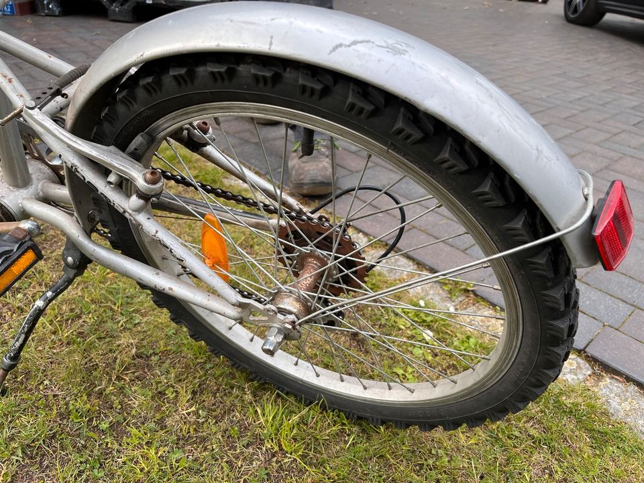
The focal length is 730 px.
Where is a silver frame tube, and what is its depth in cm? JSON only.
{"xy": [129, 263], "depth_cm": 85.5}
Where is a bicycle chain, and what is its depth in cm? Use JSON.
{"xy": [243, 202], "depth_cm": 93.7}
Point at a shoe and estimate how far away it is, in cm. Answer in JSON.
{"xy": [311, 170], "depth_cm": 138.7}
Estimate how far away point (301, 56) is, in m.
0.67
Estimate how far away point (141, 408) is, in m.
0.96
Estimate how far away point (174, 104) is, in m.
0.74
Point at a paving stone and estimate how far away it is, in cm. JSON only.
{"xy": [602, 305], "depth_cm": 114.9}
